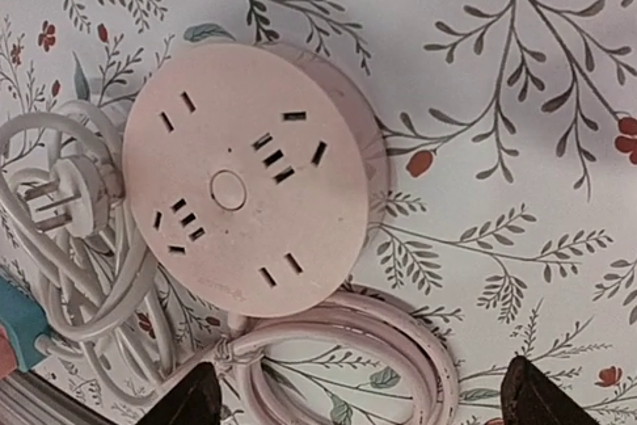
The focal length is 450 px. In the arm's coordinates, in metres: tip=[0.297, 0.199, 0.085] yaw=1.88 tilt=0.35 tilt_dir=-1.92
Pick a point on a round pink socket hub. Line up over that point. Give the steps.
Round pink socket hub: at (256, 164)
Spot straight below the gripper: (416, 249)
Error right in the image ≈ -0.048 m
Error up in the image ≈ 0.038 m
Image right, in the arm's axes = (cos(yaw), sin(yaw)) = (cos(1.88), sin(1.88)) = (-0.304, 0.953)
Image up, in the arm's axes = (-sin(yaw), cos(yaw)) = (-0.953, -0.304)
Move = error right × image right + error up × image up = -0.048 × (-0.304, 0.953) + 0.038 × (-0.953, -0.304) = (-0.022, -0.057) m
New position = tip + move = (0.297, 0.199) + (-0.022, -0.057) = (0.275, 0.142) m
Distance to move = √((-0.022)² + (-0.057)²) = 0.061 m
Lined up before moving (within 0.02 m)? 0.061 ≥ 0.02, so no
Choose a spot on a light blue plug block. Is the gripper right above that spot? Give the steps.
Light blue plug block: at (17, 315)
Spot straight below the gripper: (416, 249)
Error right in the image ≈ -0.266 m
Error up in the image ≈ -0.083 m
Image right, in the arm's axes = (cos(yaw), sin(yaw)) = (cos(1.88), sin(1.88)) = (-0.304, 0.953)
Image up, in the arm's axes = (-sin(yaw), cos(yaw)) = (-0.953, -0.304)
Move = error right × image right + error up × image up = -0.266 × (-0.304, 0.953) + (-0.083) × (-0.953, -0.304) = (0.160, -0.228) m
New position = tip + move = (0.297, 0.199) + (0.160, -0.228) = (0.457, -0.029) m
Distance to move = √(0.160² + (-0.228)²) = 0.279 m
Lined up (within 0.02 m)? 0.279 ≥ 0.02, so no
